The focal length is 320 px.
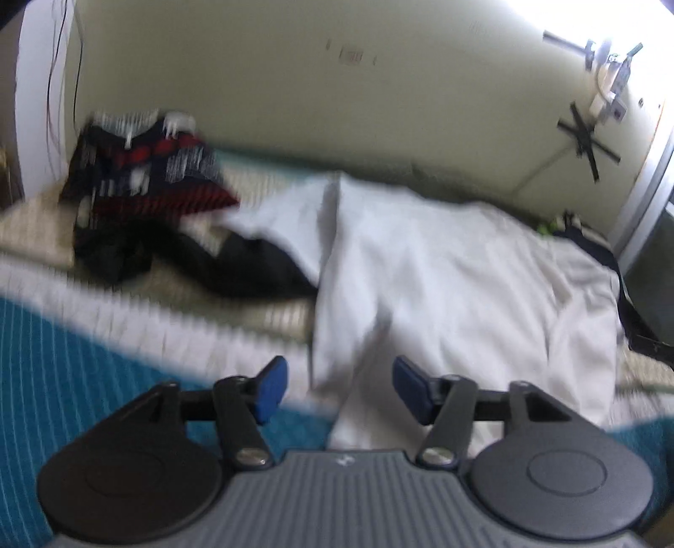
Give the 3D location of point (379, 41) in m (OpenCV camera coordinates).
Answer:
(0.061, -0.423, 0.403)

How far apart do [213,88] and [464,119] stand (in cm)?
45.9

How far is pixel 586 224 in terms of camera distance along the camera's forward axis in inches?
20.73

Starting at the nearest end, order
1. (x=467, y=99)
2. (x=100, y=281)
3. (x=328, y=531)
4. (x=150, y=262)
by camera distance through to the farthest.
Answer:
(x=328, y=531) → (x=100, y=281) → (x=150, y=262) → (x=467, y=99)

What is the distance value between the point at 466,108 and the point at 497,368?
1.606ft

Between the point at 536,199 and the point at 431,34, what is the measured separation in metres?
0.43

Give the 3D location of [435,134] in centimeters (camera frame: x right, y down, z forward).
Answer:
(17.1, -29.3, 51.6)

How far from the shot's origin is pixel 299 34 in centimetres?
38.6

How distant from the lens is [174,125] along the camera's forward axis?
351mm

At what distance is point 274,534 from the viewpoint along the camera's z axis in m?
0.04

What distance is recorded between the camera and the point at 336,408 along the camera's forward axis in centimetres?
17.9

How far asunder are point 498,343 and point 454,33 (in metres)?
0.52

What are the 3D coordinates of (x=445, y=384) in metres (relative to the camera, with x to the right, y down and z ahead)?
(0.036, 0.032, 0.103)

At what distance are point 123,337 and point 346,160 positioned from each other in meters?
0.46

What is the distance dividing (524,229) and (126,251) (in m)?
0.54

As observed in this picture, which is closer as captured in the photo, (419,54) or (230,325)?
(230,325)

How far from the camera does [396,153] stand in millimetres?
536

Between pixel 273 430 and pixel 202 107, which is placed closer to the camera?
pixel 273 430

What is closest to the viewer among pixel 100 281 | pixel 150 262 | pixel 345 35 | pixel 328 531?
pixel 328 531

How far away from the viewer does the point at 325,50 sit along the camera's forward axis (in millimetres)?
410

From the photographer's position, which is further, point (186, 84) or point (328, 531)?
point (186, 84)

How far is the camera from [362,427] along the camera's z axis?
170 mm

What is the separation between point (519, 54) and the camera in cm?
39.9
